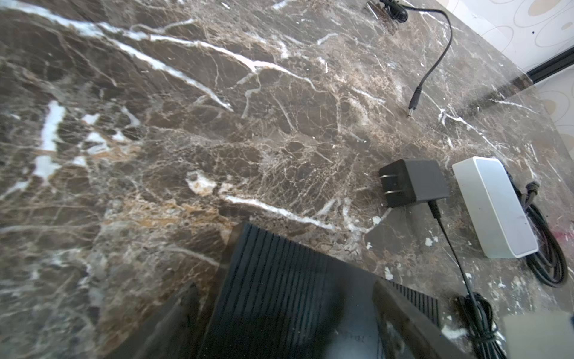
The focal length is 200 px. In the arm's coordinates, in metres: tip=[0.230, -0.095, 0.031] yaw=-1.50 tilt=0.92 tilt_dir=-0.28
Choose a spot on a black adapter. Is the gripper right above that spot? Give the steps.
Black adapter: pixel (413, 181)
Spot straight below the gripper: (282, 295)
Error right in the picture ≈ 0.115 m
Error up in the picture ≈ 0.070 m
Picture right, in the arm's axes = (cos(yaw), sin(yaw)) = (cos(-1.50), sin(-1.50)) = (0.071, -0.997)
Picture up, in the arm's axes = (-sin(yaw), cos(yaw)) = (0.997, 0.071)
Move = error right × picture right + error up × picture up = 0.115 × (0.071, -0.997) + 0.070 × (0.997, 0.071) = (0.078, -0.110) m
New position = tip + move = (0.230, -0.095) + (0.078, -0.110) = (0.308, -0.205) m
Length of the move = √(0.078² + (-0.110)²) = 0.135 m
Lined up (within 0.02 m)? 0.135 ≥ 0.02, so no
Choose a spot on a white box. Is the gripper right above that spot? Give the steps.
White box: pixel (503, 228)
Spot straight below the gripper: (282, 295)
Error right in the picture ≈ 0.248 m
Error up in the picture ≈ 0.043 m
Picture right, in the arm's axes = (cos(yaw), sin(yaw)) = (cos(-1.50), sin(-1.50)) = (0.071, -0.997)
Picture up, in the arm's axes = (-sin(yaw), cos(yaw)) = (0.997, 0.071)
Move = error right × picture right + error up × picture up = 0.248 × (0.071, -0.997) + 0.043 × (0.997, 0.071) = (0.060, -0.244) m
New position = tip + move = (0.230, -0.095) + (0.060, -0.244) = (0.290, -0.339) m
Length of the move = √(0.060² + (-0.244)²) = 0.251 m
Lined up (within 0.02 m)? 0.251 ≥ 0.02, so no
